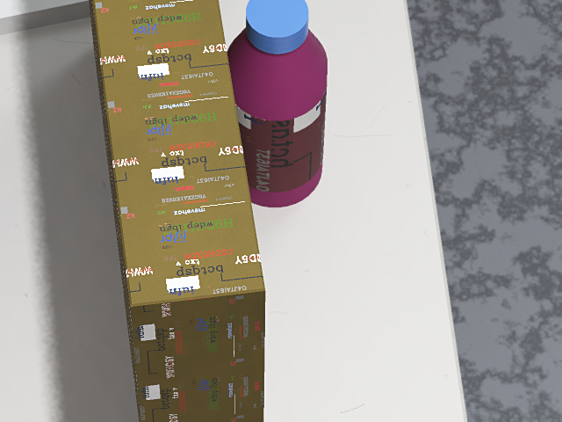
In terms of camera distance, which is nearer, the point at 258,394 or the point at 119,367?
the point at 258,394

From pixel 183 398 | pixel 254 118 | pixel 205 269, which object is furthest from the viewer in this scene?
pixel 254 118

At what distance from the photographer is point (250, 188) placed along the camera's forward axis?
1.112m

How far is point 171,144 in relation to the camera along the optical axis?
0.912 meters

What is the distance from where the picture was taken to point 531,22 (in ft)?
7.172

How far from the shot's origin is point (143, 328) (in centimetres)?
88.7

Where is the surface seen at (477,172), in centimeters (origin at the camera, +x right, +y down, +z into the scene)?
(19.1, -3.7, 208.8)

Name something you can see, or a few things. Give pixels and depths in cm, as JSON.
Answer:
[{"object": "bottle", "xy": [279, 101], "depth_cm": 104.1}]

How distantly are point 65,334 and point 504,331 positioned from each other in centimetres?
96.9

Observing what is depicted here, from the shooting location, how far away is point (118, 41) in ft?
3.085

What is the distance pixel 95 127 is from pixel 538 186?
997mm

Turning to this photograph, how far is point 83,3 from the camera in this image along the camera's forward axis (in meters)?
1.174

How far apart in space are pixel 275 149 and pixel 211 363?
18.3 centimetres

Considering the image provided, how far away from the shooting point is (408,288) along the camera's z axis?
3.597 feet

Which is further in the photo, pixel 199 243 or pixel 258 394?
pixel 258 394

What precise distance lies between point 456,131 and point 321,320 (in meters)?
1.047

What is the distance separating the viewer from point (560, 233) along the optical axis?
205.3 centimetres

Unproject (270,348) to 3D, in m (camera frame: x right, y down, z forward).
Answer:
(-0.005, 0.069, 1.077)
